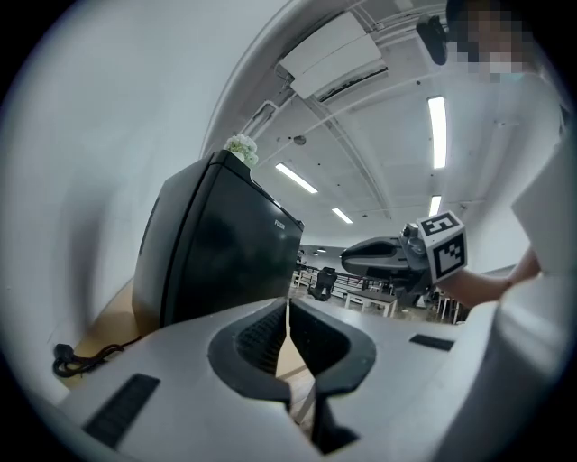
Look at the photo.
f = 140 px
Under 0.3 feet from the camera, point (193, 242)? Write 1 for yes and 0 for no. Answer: 0
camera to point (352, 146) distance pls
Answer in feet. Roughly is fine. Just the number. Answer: 7
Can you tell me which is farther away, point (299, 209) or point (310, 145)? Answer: point (299, 209)
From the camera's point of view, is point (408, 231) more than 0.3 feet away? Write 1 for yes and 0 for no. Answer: 1
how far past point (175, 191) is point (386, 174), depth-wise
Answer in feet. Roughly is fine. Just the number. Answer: 8
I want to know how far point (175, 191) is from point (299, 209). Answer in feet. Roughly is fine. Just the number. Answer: 19
